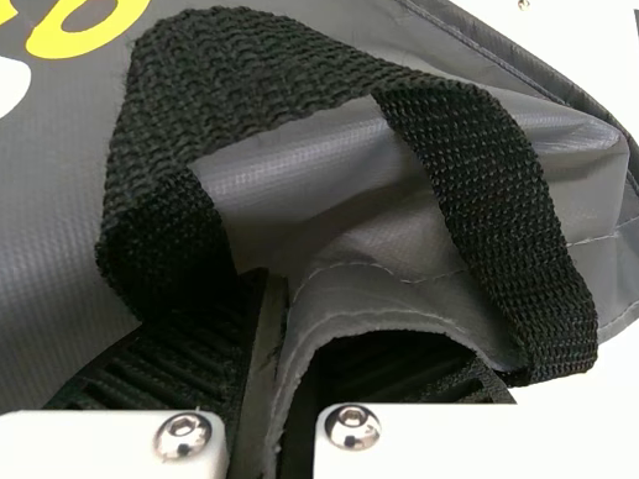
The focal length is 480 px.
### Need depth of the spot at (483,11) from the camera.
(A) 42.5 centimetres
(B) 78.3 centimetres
(A)

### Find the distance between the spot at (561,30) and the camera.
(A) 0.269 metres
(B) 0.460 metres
(B)

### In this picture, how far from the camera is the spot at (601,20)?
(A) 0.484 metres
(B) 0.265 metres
(A)

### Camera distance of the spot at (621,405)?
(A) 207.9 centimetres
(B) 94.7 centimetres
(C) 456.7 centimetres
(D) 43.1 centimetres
(D)

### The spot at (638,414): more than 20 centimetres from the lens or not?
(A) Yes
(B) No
(A)

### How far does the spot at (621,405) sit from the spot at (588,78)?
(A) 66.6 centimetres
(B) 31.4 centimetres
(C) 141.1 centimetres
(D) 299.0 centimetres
(B)

